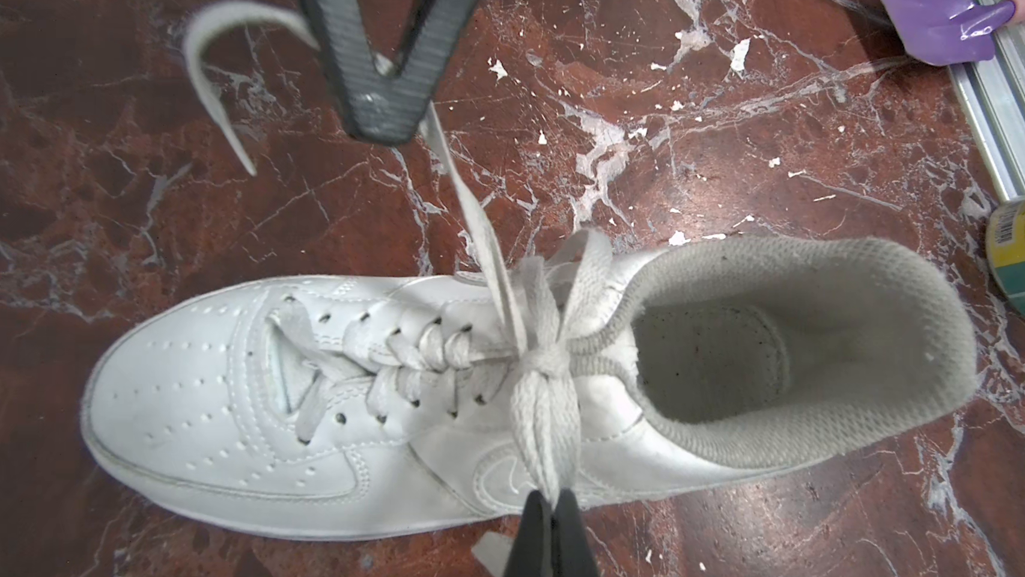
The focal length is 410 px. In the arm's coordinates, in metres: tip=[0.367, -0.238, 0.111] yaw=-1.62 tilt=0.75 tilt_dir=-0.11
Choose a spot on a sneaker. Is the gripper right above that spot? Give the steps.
Sneaker: pixel (198, 409)
Going straight down, the gripper lands at: (537, 461)
Offset right in the image ≈ -0.111 m
Offset up in the image ≈ 0.023 m
Image right, in the arm's axes = (cos(yaw), sin(yaw)) = (cos(-1.62), sin(-1.62)) = (-0.049, -0.999)
Image up, in the arm's axes = (-sin(yaw), cos(yaw)) = (0.999, -0.049)
Move = offset right × image right + offset up × image up = -0.111 × (-0.049, -0.999) + 0.023 × (0.999, -0.049) = (0.028, 0.110) m
Goal = tip + move = (0.367, -0.238) + (0.028, 0.110) = (0.395, -0.128) m
Length of the move = √(0.028² + 0.110²) = 0.114 m
Lined up (within 0.02 m)? 0.114 ≥ 0.02, so no
